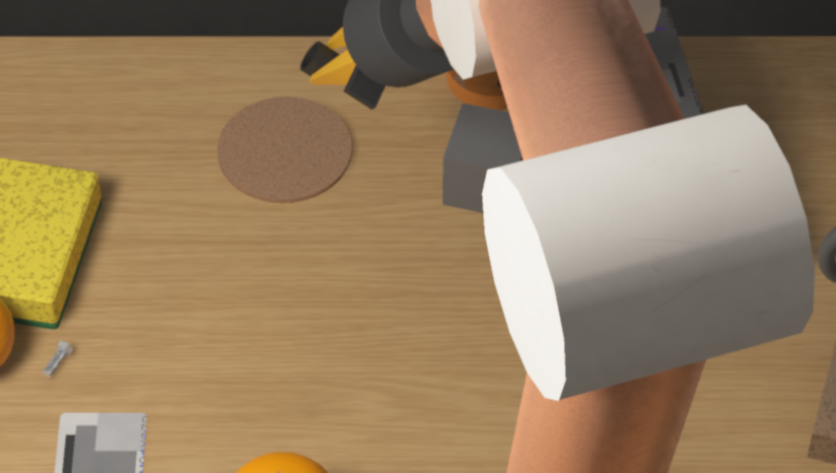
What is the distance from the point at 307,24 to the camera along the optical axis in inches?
90.30

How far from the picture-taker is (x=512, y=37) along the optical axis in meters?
1.203

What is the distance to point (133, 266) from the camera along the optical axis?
5.569 ft

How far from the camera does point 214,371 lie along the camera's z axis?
1646 mm

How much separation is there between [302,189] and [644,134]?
0.750 m

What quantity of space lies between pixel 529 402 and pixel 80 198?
64.3 centimetres

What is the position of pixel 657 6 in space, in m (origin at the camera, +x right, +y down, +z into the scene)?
(0.124, -0.119, 1.346)

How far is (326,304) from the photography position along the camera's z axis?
5.507 feet

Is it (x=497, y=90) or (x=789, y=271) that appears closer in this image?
(x=789, y=271)

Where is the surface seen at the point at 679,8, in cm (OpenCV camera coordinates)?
(22.9, -20.0, 227.8)

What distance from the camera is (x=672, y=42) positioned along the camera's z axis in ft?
5.631

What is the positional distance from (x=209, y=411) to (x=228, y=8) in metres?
0.721

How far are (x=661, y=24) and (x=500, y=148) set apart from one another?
0.140 m

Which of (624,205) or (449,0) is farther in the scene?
(449,0)

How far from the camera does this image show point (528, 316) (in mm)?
1008

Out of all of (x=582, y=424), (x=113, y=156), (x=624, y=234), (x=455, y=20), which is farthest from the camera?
(x=113, y=156)

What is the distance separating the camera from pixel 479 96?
1771 millimetres
